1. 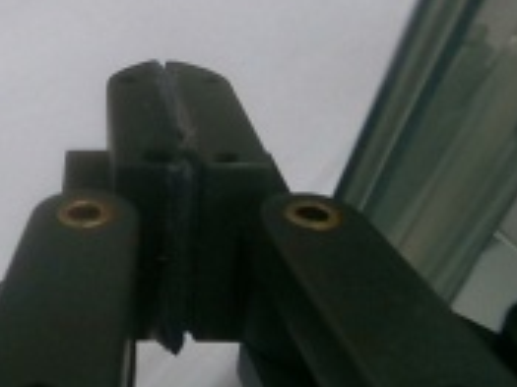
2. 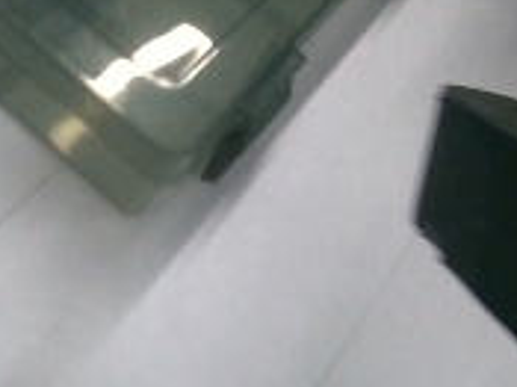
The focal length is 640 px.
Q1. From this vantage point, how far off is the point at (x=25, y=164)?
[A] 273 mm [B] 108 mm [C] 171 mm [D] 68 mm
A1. [C] 171 mm

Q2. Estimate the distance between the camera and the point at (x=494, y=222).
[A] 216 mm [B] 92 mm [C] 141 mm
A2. [B] 92 mm

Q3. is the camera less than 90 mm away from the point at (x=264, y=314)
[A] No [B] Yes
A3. [A] No

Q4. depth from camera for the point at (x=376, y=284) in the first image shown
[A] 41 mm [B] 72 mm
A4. [B] 72 mm

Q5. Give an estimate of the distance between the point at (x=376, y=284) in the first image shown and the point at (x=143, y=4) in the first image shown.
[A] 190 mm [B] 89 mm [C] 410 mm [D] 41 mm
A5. [A] 190 mm

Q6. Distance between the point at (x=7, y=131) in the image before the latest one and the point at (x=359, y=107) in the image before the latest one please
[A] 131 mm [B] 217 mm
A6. [A] 131 mm

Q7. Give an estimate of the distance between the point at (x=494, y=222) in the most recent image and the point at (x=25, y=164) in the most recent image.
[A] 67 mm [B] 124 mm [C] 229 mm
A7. [B] 124 mm

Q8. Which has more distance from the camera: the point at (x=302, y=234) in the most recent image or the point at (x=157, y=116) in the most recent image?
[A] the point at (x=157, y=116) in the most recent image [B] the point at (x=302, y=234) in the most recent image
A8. [B] the point at (x=302, y=234) in the most recent image

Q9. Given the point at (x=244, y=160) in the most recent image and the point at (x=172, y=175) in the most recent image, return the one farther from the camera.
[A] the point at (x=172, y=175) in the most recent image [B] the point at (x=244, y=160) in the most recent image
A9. [B] the point at (x=244, y=160) in the most recent image

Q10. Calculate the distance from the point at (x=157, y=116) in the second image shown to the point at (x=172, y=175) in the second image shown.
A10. 14 mm

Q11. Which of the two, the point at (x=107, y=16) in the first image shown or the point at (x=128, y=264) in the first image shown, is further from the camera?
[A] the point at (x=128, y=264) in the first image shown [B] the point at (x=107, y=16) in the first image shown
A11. [B] the point at (x=107, y=16) in the first image shown

